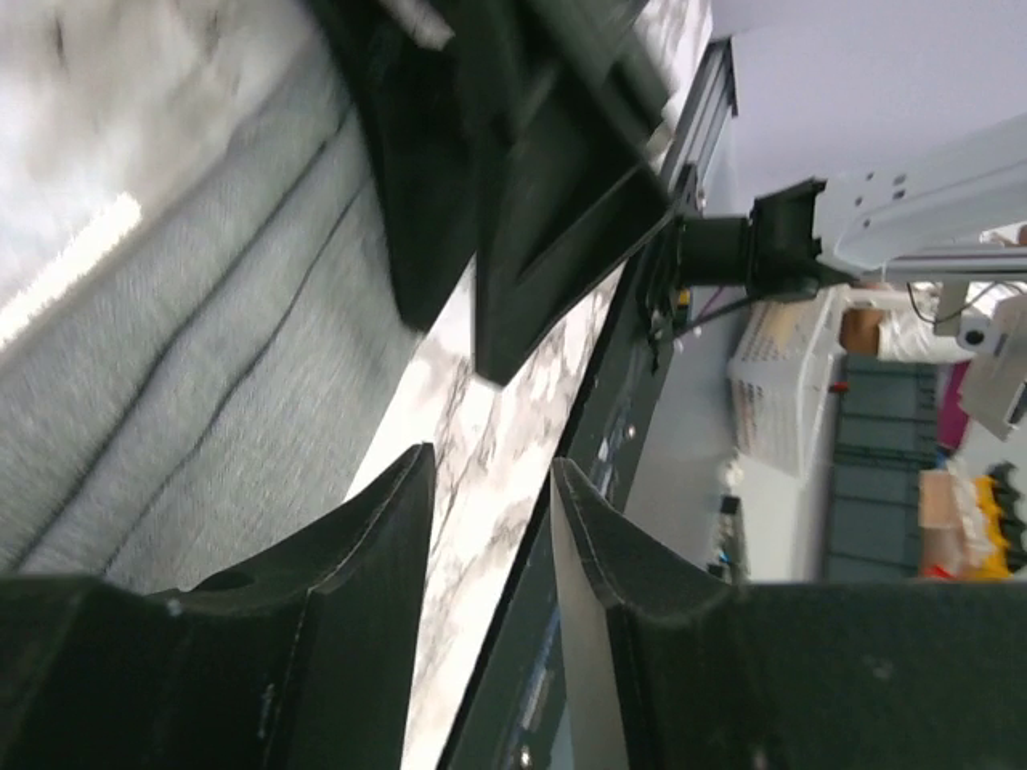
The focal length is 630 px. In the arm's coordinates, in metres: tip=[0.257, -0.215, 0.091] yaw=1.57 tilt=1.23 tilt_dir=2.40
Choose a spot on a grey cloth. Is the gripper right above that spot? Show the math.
Grey cloth: at (194, 413)
Spot straight below the gripper: (260, 442)
Gap right in the picture ≈ -0.021 m
Gap up in the picture ≈ 0.012 m
Picture right, in the arm's axes = (cos(yaw), sin(yaw)) = (cos(1.57), sin(1.57)) = (0.001, 1.000)
Picture up, in the arm's axes = (-sin(yaw), cos(yaw)) = (-1.000, 0.001)
Move = gap right * picture right + gap up * picture up = -0.021 * (0.001, 1.000) + 0.012 * (-1.000, 0.001) = (-0.012, -0.021) m
New position = tip + move = (0.257, -0.215) + (-0.012, -0.021) = (0.245, -0.236) m
Distance to move = sqrt((-0.012)^2 + (-0.021)^2) = 0.024 m
Lined up (within 0.02 m)? 0.024 >= 0.02, so no
